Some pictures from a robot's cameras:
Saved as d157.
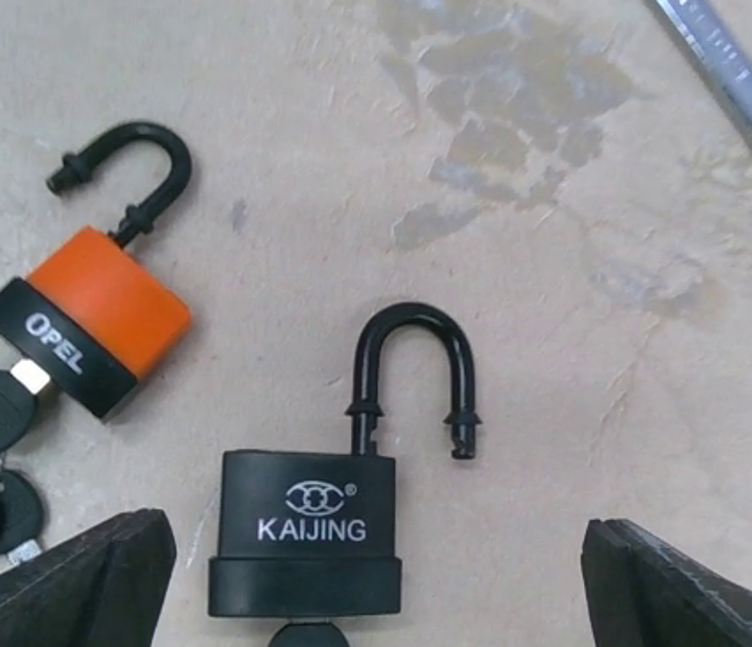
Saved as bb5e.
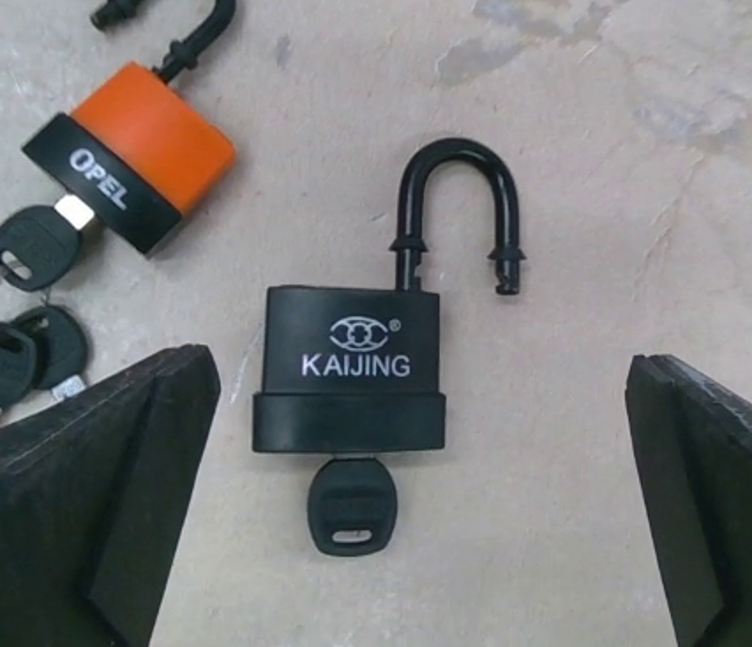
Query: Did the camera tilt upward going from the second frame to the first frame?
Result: Yes
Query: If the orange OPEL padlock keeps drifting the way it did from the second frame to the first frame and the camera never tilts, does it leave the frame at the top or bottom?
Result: Bottom
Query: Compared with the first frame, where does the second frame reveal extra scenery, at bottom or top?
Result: Bottom
